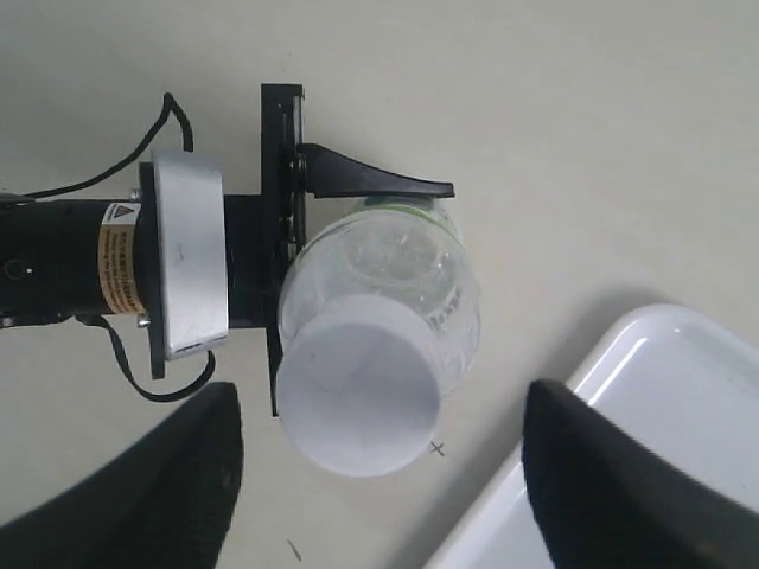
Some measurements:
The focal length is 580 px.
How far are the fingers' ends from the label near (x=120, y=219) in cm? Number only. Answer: 20.0
